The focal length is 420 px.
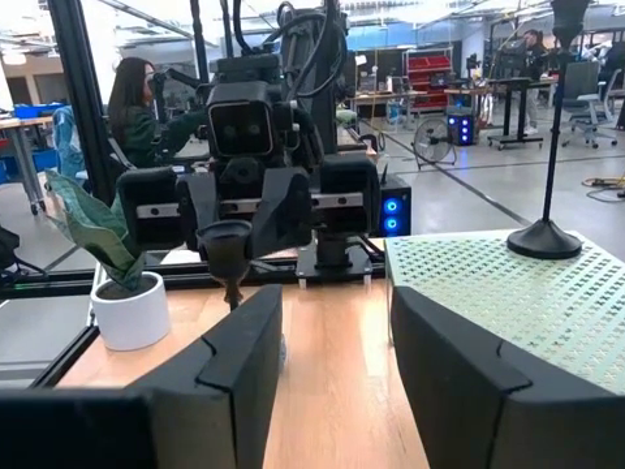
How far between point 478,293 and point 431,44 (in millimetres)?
5391

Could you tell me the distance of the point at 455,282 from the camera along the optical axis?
1.283ft

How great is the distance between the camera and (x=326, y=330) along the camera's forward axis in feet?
1.89

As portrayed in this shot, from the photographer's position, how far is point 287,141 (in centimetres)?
31.5

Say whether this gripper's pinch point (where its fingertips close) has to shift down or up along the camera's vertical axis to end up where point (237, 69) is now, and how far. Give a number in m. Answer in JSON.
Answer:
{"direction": "up", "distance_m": 0.149}

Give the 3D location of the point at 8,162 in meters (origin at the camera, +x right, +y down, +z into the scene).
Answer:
(-2.947, -0.700, 3.990)

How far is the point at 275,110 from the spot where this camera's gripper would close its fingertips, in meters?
0.22

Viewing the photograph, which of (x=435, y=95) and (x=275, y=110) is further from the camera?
(x=435, y=95)

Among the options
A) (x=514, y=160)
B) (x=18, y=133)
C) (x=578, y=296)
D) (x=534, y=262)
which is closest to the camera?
(x=578, y=296)

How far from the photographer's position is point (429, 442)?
0.08 metres

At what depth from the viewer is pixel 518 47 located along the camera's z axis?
483.1 cm

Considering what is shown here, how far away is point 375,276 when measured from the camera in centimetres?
71.6

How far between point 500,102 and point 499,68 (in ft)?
2.64

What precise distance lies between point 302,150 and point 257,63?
81 mm

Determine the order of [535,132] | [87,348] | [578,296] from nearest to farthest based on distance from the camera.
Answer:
[578,296] → [87,348] → [535,132]

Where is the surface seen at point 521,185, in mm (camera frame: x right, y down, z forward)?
(1985, -466, 4070)

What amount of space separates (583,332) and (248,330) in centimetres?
30.8

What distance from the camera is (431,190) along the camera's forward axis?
4314mm

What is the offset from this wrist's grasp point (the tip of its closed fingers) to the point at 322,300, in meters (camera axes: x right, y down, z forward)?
(0.007, 0.083, 0.548)

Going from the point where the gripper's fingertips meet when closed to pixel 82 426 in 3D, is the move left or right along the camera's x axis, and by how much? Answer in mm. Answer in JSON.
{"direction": "left", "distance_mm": 27}

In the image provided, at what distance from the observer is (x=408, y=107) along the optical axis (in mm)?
5352

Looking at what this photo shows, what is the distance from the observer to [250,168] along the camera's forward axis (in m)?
0.30

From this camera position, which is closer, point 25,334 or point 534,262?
point 534,262

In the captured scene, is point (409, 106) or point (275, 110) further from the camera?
point (409, 106)

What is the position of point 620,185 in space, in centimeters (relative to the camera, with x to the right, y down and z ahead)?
(273.1, -43.4, 380.7)

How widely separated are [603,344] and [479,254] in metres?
0.17

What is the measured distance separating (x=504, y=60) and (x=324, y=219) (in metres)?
5.53
